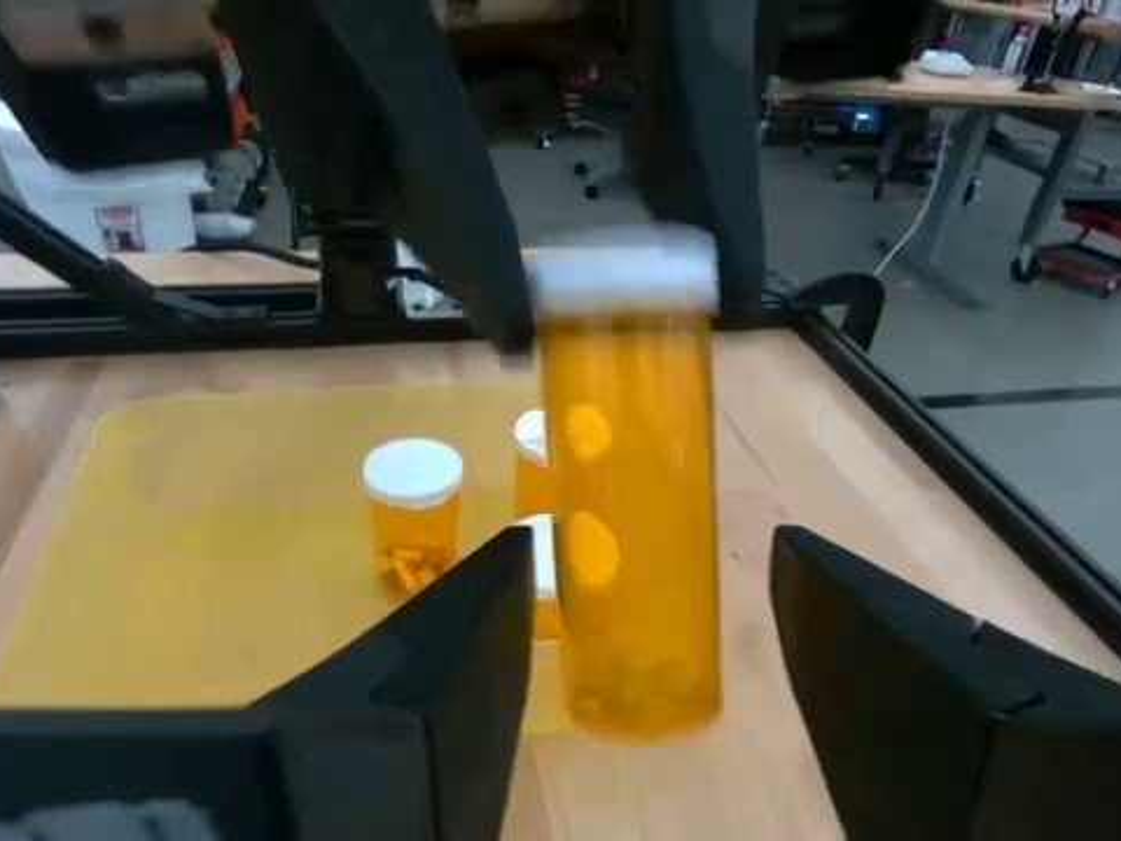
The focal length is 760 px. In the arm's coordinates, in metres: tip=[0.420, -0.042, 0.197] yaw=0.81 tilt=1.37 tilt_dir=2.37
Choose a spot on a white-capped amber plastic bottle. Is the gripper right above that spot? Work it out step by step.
White-capped amber plastic bottle: at (624, 279)
Going straight down, the gripper lands at: (651, 552)
Gap right in the image ~ -0.008 m
Gap up in the image ~ 0.004 m
Image right, in the arm's axes = (cos(yaw), sin(yaw)) = (cos(0.81), sin(0.81)) = (0.689, 0.724)
Image up, in the arm's axes = (-sin(yaw), cos(yaw)) = (-0.724, 0.689)
Move = gap right * image right + gap up * image up = -0.008 * (0.689, 0.724) + 0.004 * (-0.724, 0.689) = (-0.008, -0.003) m
Target = tip + move = (0.420, -0.042) + (-0.008, -0.003) = (0.412, -0.045) m
Distance to move = sqrt((-0.008)**2 + (-0.003)**2) = 0.009 m
Lined up (within 0.02 m)? 0.009 < 0.02, so yes
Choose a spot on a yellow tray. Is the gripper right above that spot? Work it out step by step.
Yellow tray: at (204, 587)
Going straight down, the gripper lands at: (651, 552)
Gap right in the image ~ -0.177 m
Gap up in the image ~ 0.180 m (measured parallel to the ground, though from here the point appears below the landing spot)
Image right, in the arm's axes = (cos(yaw), sin(yaw)) = (cos(0.81), sin(0.81)) = (0.689, 0.724)
Image up, in the arm's axes = (-sin(yaw), cos(yaw)) = (-0.724, 0.689)
Move = gap right * image right + gap up * image up = -0.177 * (0.689, 0.724) + 0.180 * (-0.724, 0.689) = (-0.252, -0.004) m
Target = tip + move = (0.420, -0.042) + (-0.252, -0.004) = (0.168, -0.046) m
Distance to move = sqrt((-0.252)**2 + (-0.004)**2) = 0.252 m
Lined up (within 0.02 m)? 0.252 >= 0.02, so no
